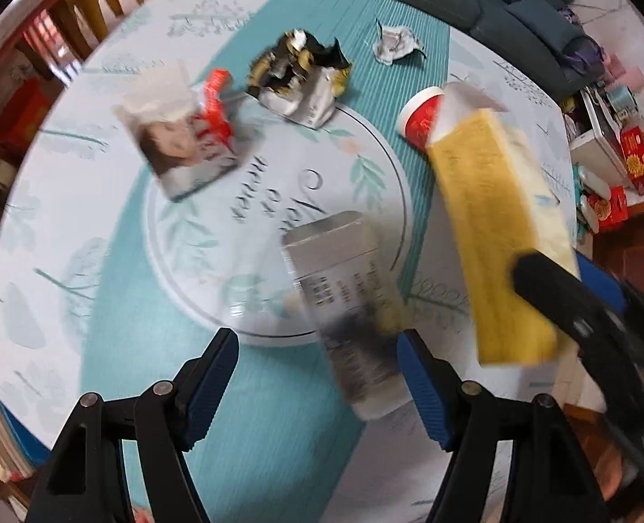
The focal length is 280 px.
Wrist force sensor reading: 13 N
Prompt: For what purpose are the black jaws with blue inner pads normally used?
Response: They are normally used to grasp and hold objects.

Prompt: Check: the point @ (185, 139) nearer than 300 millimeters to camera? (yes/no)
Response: yes

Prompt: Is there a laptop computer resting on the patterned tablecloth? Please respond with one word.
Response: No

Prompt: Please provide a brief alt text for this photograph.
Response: Black robotic grippers are positioned over a table with a floral-patterned covering on which assorted packaging and crumpled wrappers are scattered.

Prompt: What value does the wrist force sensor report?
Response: The wrist force sensor reports 13 N.

